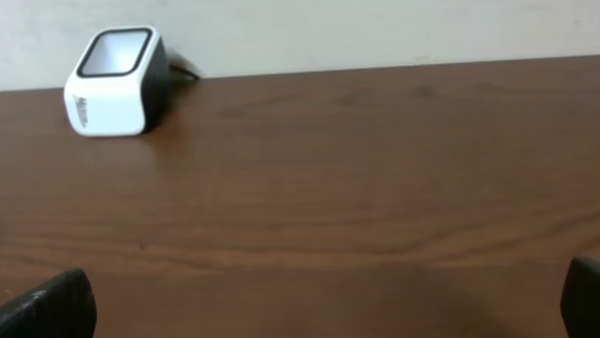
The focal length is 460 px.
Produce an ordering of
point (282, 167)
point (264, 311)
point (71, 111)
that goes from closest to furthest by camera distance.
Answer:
point (264, 311), point (282, 167), point (71, 111)

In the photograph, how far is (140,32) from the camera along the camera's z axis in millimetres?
524

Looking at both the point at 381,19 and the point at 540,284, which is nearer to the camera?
the point at 540,284

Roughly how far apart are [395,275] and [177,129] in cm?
30.7

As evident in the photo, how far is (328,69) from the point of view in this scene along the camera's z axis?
59.3 cm

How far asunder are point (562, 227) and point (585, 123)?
0.161m

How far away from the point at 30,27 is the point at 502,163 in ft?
1.921

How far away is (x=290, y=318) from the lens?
28.7 cm

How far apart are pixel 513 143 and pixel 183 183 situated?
0.302 metres

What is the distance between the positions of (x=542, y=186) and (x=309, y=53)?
1.077 ft

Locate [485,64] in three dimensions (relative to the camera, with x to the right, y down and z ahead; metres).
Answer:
(0.232, -0.130, 0.561)

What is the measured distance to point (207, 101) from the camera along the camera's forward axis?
559 mm

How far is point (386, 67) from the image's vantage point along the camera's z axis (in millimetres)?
586

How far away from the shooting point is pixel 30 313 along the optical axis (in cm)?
7.3

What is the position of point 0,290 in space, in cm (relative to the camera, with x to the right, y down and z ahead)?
(-21.1, 8.5, 33.9)

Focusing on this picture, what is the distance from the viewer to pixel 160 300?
31.2cm

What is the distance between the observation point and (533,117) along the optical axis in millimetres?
447

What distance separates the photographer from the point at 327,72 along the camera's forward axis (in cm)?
59.3

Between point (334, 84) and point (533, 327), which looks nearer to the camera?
point (533, 327)

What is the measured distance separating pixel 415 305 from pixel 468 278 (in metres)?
0.041

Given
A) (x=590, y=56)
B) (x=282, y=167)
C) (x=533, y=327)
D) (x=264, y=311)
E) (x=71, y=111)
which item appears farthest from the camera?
(x=590, y=56)

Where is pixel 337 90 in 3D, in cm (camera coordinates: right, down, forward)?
(4.5, -9.4, 54.5)

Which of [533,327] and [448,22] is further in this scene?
[448,22]
